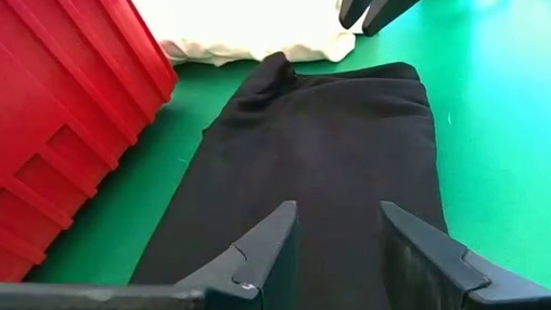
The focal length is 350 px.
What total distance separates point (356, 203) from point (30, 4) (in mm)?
269

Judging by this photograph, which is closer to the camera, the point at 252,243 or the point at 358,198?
the point at 252,243

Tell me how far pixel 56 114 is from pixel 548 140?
1.234ft

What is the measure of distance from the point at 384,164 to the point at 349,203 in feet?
0.135

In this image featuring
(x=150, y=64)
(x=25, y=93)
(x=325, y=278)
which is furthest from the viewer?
(x=150, y=64)

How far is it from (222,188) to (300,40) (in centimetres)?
20.4

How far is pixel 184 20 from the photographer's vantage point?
0.431 meters

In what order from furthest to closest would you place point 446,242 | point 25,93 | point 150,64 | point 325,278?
point 150,64 → point 25,93 → point 325,278 → point 446,242

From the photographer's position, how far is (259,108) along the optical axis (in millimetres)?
304

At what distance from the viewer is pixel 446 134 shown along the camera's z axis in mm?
278

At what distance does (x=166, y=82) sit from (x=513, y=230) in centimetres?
34.6

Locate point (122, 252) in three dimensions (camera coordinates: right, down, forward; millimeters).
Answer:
(-129, 82, 300)

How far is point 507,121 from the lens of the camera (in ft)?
0.882

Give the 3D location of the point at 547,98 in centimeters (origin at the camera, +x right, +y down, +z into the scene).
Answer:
(22.2, -4.7, 27.2)

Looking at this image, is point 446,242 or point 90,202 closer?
point 446,242

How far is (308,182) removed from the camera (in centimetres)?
23.8

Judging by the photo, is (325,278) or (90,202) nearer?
(325,278)

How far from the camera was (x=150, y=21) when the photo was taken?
0.460 metres

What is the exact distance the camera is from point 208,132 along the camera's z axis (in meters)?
0.289

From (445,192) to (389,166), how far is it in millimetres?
47

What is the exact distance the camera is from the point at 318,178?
0.240m

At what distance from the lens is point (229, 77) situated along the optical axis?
43.8cm

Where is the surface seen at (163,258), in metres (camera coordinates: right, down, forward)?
(-0.067, 0.063, 0.215)
